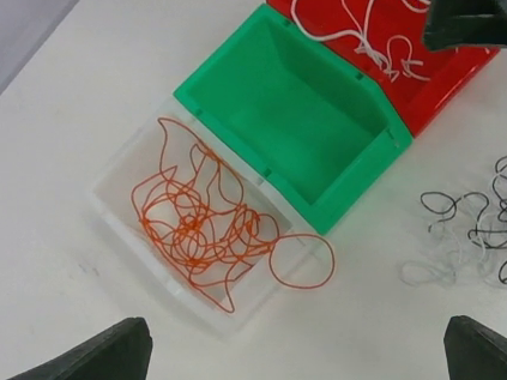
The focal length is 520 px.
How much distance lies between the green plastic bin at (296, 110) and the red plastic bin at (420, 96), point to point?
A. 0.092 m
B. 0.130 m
B

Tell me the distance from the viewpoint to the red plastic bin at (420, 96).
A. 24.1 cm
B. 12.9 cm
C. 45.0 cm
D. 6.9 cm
C

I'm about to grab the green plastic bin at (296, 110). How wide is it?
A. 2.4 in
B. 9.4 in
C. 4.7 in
C

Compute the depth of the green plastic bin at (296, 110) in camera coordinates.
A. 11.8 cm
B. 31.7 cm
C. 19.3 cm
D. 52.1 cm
D

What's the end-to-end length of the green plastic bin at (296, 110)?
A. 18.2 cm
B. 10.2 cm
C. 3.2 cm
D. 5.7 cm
A

